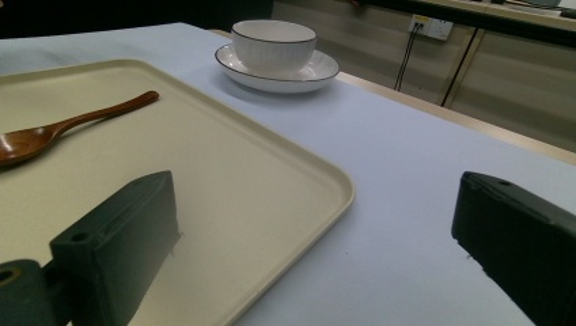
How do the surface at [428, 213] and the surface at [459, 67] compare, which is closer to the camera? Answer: The surface at [428, 213]
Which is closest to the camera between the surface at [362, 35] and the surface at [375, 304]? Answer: The surface at [375, 304]
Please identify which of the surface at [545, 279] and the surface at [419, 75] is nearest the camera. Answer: The surface at [545, 279]
